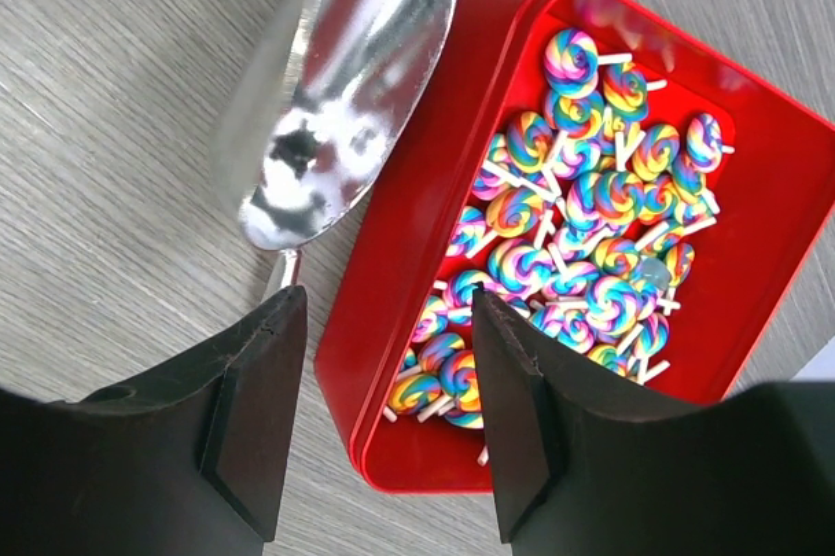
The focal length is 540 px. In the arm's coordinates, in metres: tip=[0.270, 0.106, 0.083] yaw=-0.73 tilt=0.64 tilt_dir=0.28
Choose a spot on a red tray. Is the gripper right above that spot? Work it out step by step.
Red tray: pixel (775, 184)
Spot straight below the gripper: (324, 227)
Gap right in the image ≈ 0.213 m
Gap up in the image ≈ 0.007 m
Image right, in the arm's axes = (cos(yaw), sin(yaw)) = (cos(-0.73), sin(-0.73)) = (0.745, -0.667)
Image up, in the arm's axes = (-sin(yaw), cos(yaw)) = (0.667, 0.745)
Move = gap right × image right + gap up × image up = 0.213 × (0.745, -0.667) + 0.007 × (0.667, 0.745) = (0.163, -0.137) m
Goal = tip + move = (0.270, 0.106) + (0.163, -0.137) = (0.433, -0.031) m
Distance to move = √(0.163² + (-0.137)²) = 0.213 m
Lined up (within 0.02 m)? 0.213 ≥ 0.02, so no
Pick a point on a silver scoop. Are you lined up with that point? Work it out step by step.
Silver scoop: pixel (348, 52)
Spot straight below the gripper: (324, 227)
Gap right in the image ≈ -0.002 m
Gap up in the image ≈ 0.065 m
Image right, in the arm's axes = (cos(yaw), sin(yaw)) = (cos(-0.73), sin(-0.73)) = (0.745, -0.667)
Image up, in the arm's axes = (-sin(yaw), cos(yaw)) = (0.667, 0.745)
Move = gap right × image right + gap up × image up = -0.002 × (0.745, -0.667) + 0.065 × (0.667, 0.745) = (0.042, 0.050) m
Goal = tip + move = (0.270, 0.106) + (0.042, 0.050) = (0.312, 0.156) m
Distance to move = √(0.042² + 0.050²) = 0.065 m
Lined up (within 0.02 m)? 0.065 ≥ 0.02, so no
